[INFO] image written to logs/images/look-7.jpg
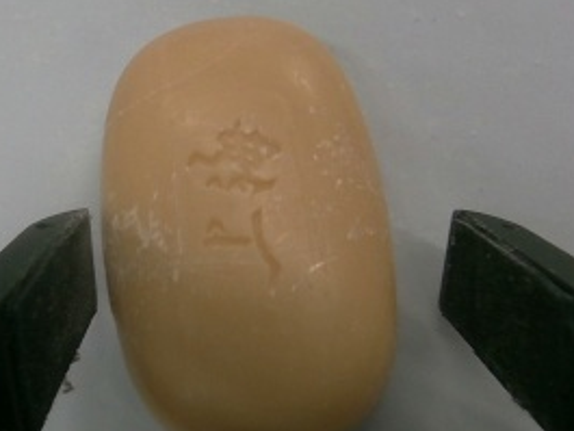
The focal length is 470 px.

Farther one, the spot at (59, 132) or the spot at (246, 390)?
The spot at (59, 132).
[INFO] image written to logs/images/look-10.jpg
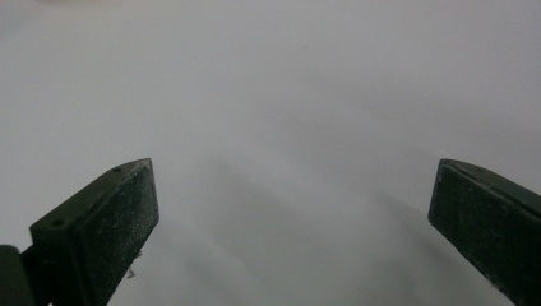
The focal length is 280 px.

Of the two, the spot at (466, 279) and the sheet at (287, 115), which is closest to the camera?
The spot at (466, 279).
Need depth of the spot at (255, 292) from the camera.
Approximately 9.7 centimetres.
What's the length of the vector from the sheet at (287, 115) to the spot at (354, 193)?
Approximately 4.7 centimetres.
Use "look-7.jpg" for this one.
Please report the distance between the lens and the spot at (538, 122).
Approximately 11.5 centimetres.
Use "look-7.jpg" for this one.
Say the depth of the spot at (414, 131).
Approximately 11.4 centimetres.
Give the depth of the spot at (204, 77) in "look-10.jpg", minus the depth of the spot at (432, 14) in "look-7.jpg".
3.0 centimetres.
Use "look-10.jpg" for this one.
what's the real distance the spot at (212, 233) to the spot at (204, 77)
Approximately 8.4 centimetres.
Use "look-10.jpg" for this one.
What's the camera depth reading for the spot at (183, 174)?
Approximately 12.3 centimetres.
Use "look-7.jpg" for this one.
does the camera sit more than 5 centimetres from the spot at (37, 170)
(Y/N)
Y.
